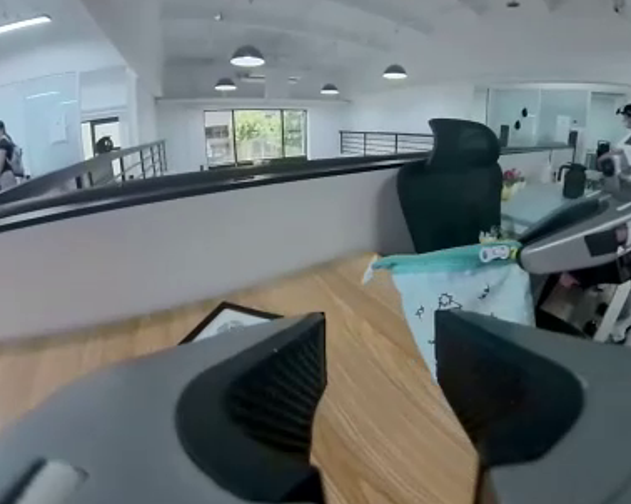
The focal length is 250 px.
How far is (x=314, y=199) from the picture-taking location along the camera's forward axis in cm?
65.8

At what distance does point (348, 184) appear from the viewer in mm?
685

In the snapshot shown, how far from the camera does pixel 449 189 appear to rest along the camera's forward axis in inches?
28.32

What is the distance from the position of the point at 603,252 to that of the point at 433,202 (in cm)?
64.7

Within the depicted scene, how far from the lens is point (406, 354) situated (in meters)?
0.418

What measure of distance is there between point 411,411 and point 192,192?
55.9 centimetres

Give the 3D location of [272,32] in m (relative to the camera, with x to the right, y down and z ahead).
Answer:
(-1.212, -4.575, 4.248)

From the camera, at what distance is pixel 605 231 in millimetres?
101

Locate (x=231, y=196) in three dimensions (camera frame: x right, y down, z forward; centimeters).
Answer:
(-19.1, -11.8, 56.2)

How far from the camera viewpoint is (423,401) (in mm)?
336

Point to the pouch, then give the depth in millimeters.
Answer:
(481, 289), 183 millimeters

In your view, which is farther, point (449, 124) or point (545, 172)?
point (545, 172)

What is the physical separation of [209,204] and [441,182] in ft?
2.157

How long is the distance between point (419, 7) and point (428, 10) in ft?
0.750

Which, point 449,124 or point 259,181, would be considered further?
point 449,124

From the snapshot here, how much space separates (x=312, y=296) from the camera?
0.600 meters

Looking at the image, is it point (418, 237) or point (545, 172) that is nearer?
point (418, 237)

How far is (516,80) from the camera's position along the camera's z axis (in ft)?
9.853
